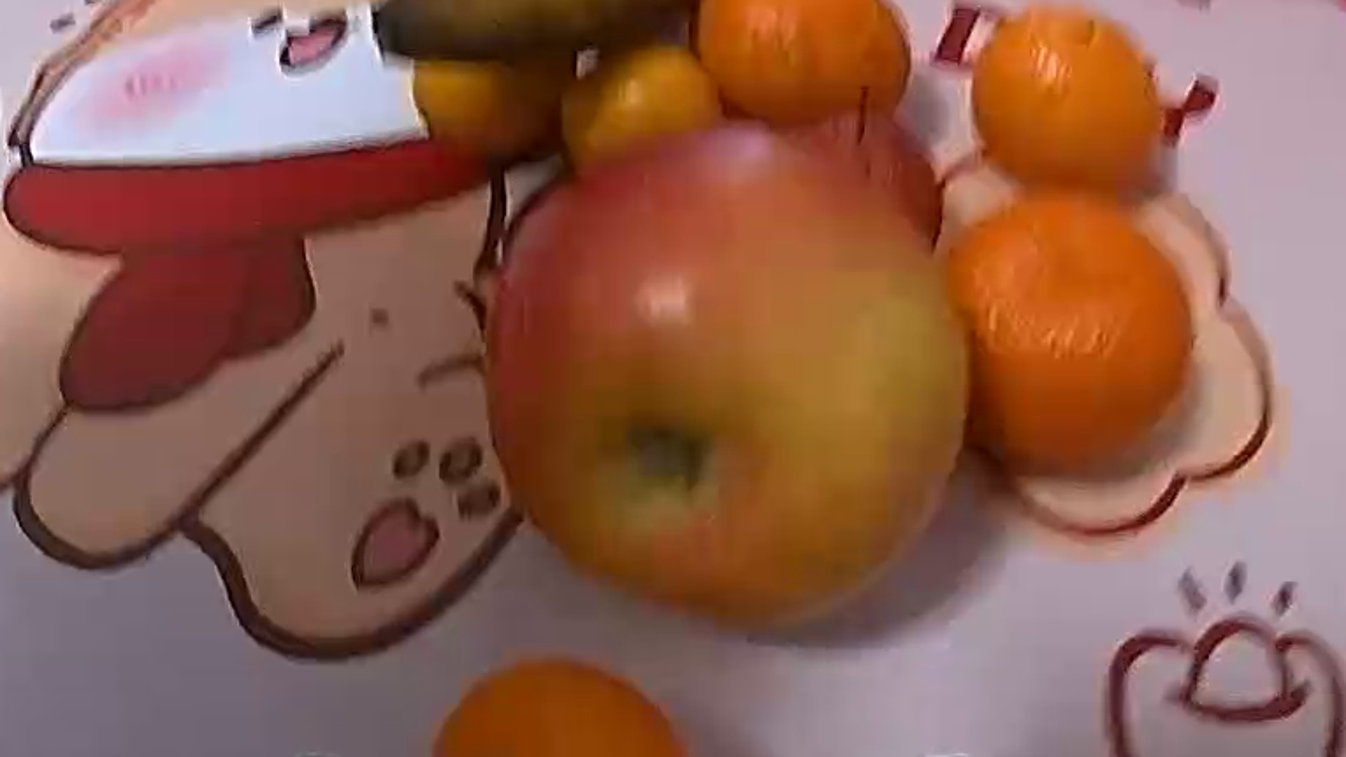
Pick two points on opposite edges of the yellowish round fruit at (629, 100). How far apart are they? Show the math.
Actual size ≈ 3.0 cm
Opposite edges: (559, 125), (707, 73)
Size in the image = √((707 - 559)² + (125 - 73)²) = 157 px
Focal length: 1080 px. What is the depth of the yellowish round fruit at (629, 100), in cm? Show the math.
Distance from the camera = focal length × actual size / size in the image = 1080 × 3.0 / 157 = 20.6 cm
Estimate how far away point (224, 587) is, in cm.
17.9
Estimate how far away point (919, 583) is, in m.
0.169
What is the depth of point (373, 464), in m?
0.188
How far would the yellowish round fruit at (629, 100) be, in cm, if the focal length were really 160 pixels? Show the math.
Distance from the camera = focal length × actual size / size in the image = 160 × 3.0 / 157 = 3.1 cm
